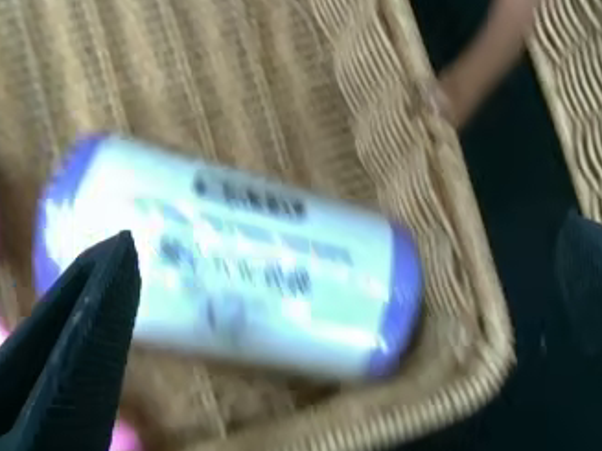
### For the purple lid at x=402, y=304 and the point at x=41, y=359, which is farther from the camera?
the purple lid at x=402, y=304

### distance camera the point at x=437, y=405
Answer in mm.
183mm

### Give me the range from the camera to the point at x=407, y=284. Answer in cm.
19cm

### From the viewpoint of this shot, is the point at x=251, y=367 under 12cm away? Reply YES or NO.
NO

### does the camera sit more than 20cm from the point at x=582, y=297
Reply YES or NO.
NO

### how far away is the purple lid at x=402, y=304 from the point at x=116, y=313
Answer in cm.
10cm

